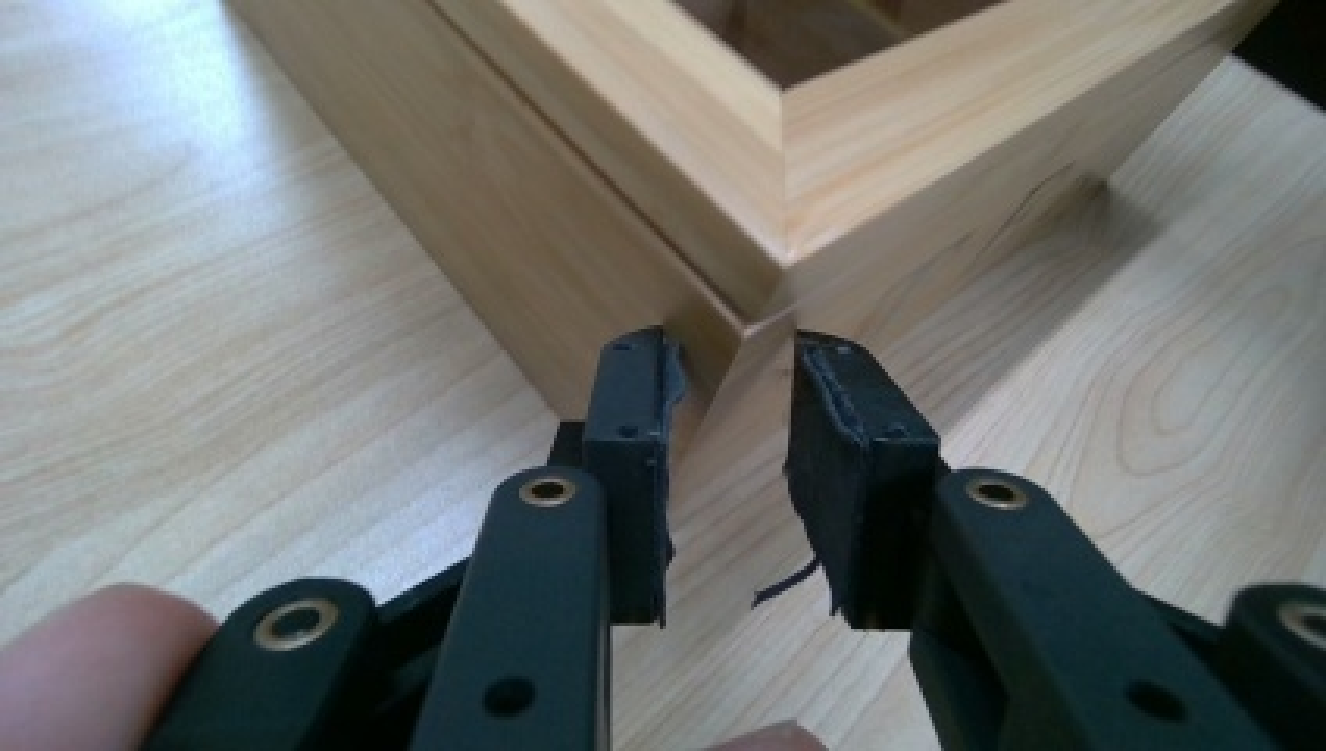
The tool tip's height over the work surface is 5.5 centimeters.
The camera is 14.7 centimeters above the work surface.
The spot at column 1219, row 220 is 0.0 centimeters above the work surface.
